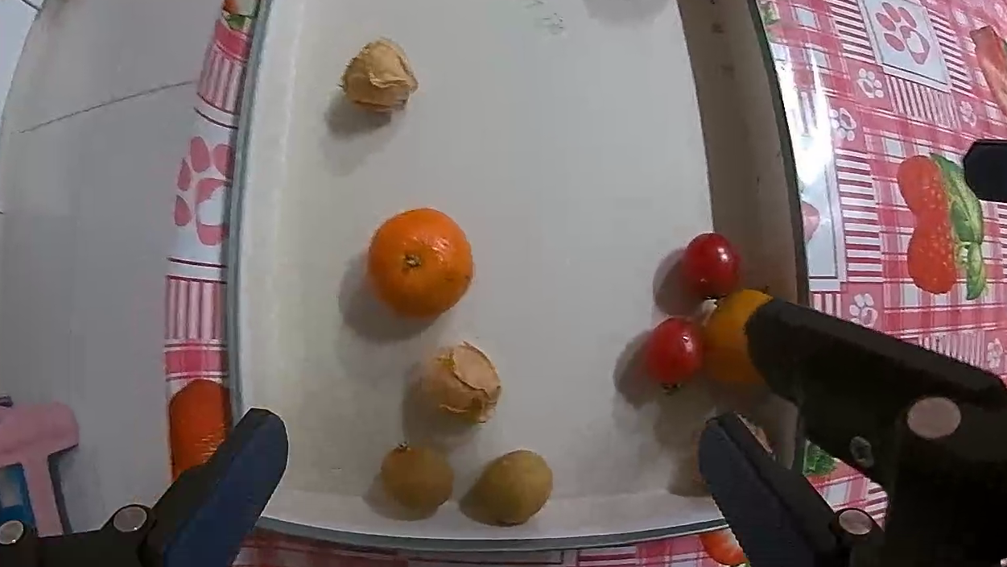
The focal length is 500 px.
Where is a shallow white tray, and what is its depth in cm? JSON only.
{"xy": [595, 114], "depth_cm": 19.6}
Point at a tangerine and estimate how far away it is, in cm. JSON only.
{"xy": [420, 253], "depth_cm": 16.1}
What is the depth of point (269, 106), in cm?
18.5
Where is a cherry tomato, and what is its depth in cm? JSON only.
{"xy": [670, 358], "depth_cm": 16.9}
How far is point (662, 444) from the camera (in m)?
0.183
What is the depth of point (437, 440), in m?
0.186
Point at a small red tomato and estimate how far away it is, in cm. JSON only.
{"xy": [711, 263], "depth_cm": 17.1}
